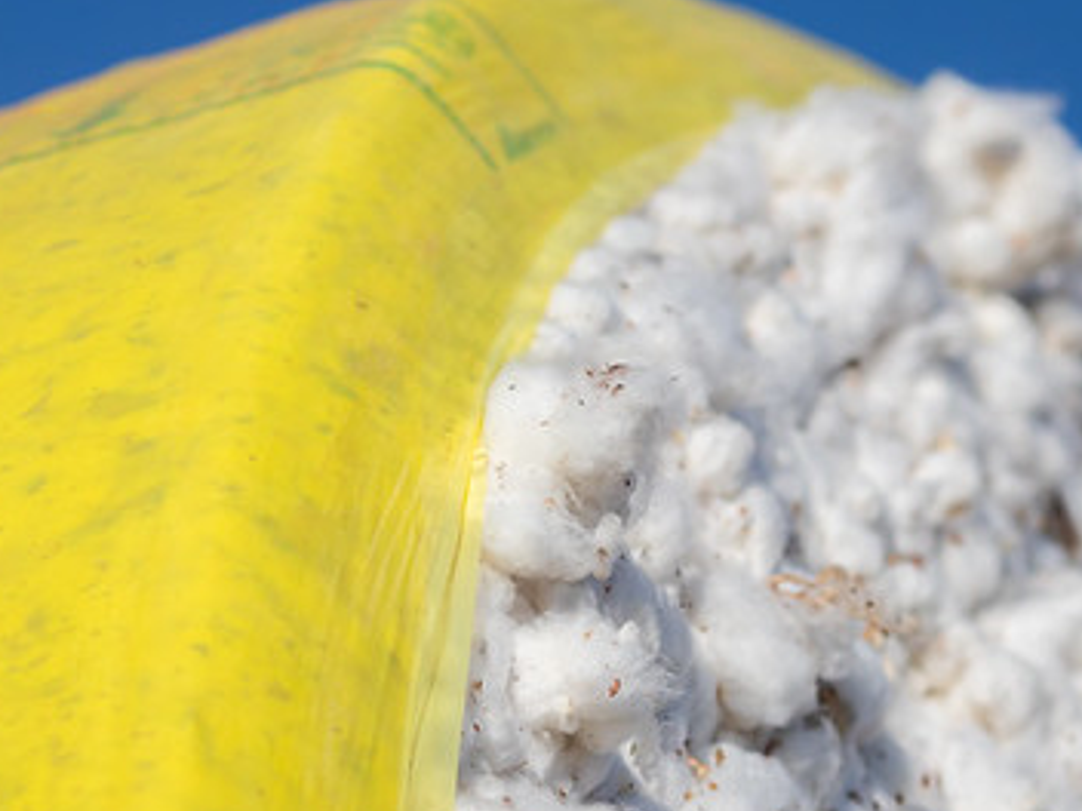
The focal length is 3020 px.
The raw cotton boll at (588, 677) measures 0.07 meters across.
